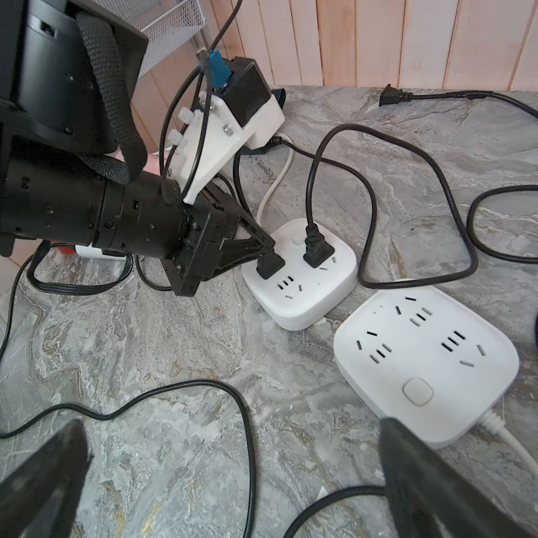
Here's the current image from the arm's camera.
**Question:** If a printed copy of the photo were rotated by 180 degrees once, where would the white square power strip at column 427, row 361 be, left or right?
**Answer:** Left

**Question:** To carry the black plug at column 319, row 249 over to the white square power strip, should the arm head toward the right side of the frame?
**Answer:** Yes

